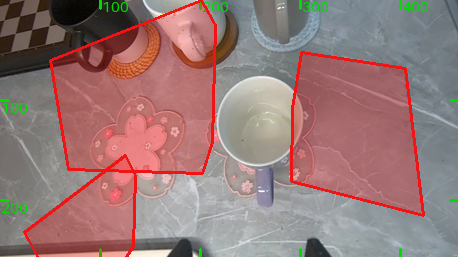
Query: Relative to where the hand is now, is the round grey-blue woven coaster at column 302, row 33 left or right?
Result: Right
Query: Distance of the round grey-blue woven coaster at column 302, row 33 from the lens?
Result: 33.2 centimeters
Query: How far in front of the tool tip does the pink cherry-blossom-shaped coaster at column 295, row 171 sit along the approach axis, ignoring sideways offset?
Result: 16.6 centimeters
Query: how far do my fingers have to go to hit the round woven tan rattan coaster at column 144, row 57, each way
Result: Left 17.0 centimeters, up 1.0 centimeters, forward 32.1 centimeters
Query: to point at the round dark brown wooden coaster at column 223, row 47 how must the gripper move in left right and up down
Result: Left 3.4 centimeters, up 2.9 centimeters
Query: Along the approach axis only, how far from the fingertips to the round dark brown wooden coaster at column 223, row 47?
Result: 29.5 centimeters
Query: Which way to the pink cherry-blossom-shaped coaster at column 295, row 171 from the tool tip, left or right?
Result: Right
